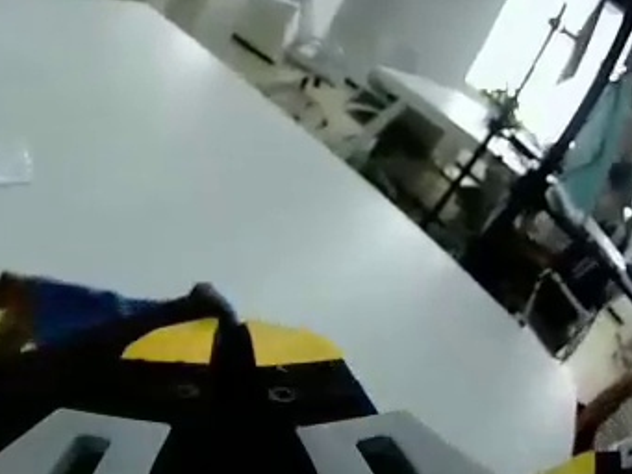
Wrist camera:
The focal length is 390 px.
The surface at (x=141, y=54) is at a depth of 52.6 cm.
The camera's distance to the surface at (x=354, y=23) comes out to 426.1 cm.
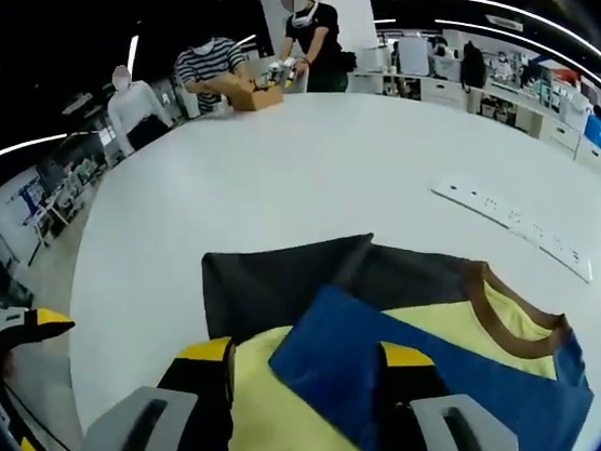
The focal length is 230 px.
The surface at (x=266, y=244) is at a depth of 26.1 cm.
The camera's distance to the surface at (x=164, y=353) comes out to 17.0 cm.
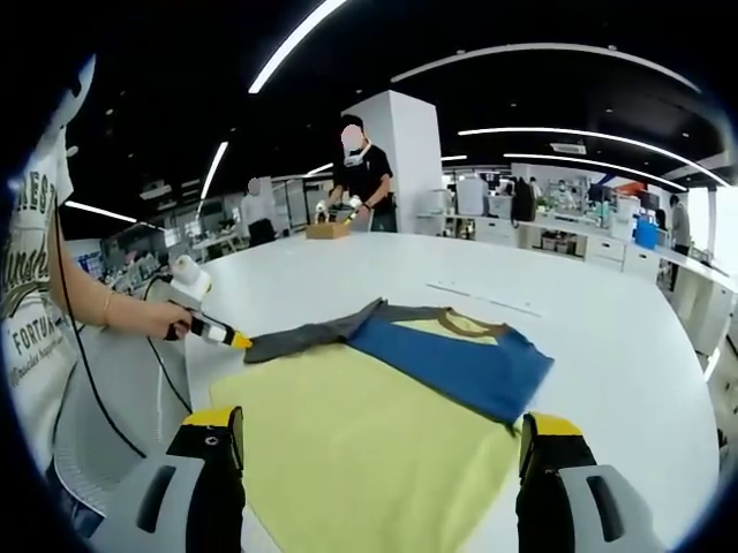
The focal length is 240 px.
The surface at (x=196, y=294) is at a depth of 29.3 cm.
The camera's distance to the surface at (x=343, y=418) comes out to 24.8 cm.
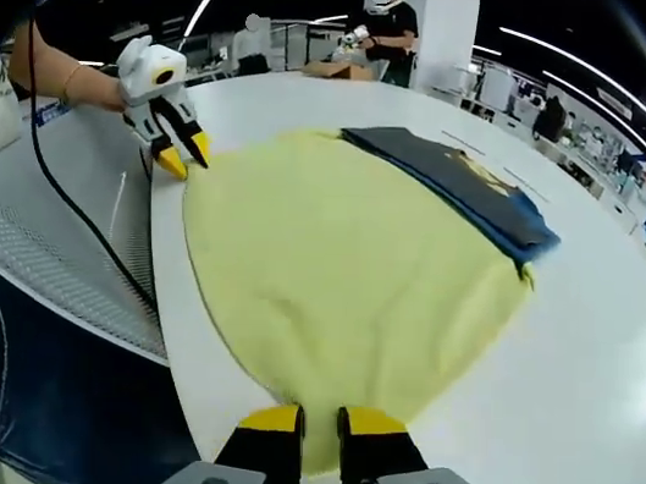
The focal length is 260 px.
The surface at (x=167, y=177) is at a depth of 28.1 cm.
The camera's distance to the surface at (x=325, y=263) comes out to 17.6 cm.
